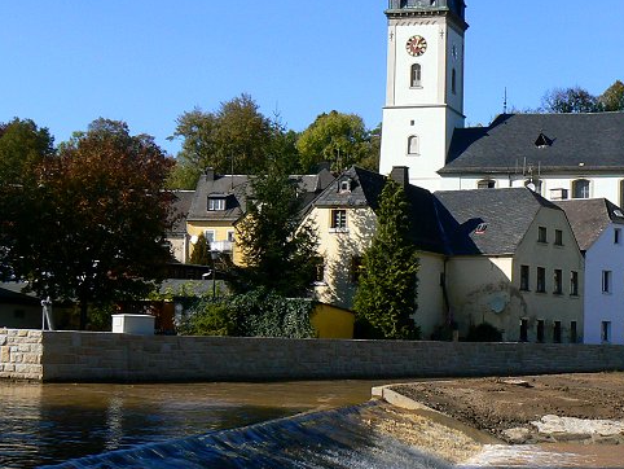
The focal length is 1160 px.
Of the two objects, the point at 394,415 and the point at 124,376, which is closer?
the point at 394,415

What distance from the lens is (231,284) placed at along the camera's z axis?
48636 mm

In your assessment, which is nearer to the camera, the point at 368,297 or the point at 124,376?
the point at 124,376

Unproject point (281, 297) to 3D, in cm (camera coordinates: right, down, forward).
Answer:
(-114, 239, 4413)

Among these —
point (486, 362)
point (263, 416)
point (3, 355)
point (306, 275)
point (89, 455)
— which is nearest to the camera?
point (89, 455)

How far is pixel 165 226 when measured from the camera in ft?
135

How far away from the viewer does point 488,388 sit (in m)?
31.0

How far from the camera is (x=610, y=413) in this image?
26206 mm

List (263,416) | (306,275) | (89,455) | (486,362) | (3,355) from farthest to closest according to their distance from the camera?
(306,275) → (486,362) → (3,355) → (263,416) → (89,455)

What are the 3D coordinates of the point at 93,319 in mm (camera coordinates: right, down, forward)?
(-7667, 2994, 41483)

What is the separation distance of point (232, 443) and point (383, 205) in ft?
108

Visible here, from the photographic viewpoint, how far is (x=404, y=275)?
46.5m

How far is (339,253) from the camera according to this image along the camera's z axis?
173 ft

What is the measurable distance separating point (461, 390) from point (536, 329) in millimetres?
25176

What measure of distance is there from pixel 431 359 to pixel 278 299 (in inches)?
296

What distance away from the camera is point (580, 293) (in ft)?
186

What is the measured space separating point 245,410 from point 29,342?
758 centimetres

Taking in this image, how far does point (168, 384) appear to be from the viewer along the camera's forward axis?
29.3 m

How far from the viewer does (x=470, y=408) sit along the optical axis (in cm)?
2584

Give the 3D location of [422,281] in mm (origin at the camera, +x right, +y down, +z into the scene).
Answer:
(4890, 2089, 50882)

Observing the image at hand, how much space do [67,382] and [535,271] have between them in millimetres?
30537

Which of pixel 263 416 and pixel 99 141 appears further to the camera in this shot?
pixel 99 141

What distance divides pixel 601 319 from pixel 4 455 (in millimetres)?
47300
